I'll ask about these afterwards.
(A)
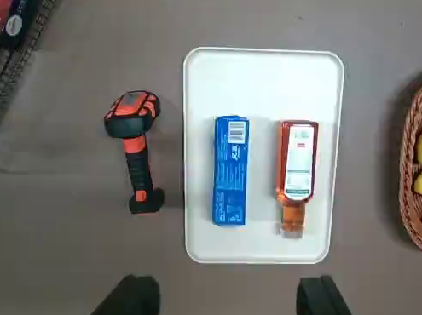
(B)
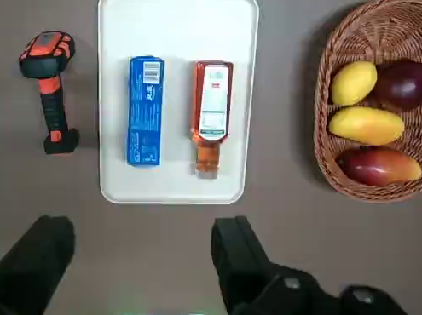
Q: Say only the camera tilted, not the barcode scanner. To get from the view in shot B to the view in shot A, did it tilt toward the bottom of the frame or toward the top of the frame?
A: toward the top of the frame
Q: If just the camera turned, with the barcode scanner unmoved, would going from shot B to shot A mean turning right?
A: no
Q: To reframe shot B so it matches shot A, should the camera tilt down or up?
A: up
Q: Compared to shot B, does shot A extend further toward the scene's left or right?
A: left
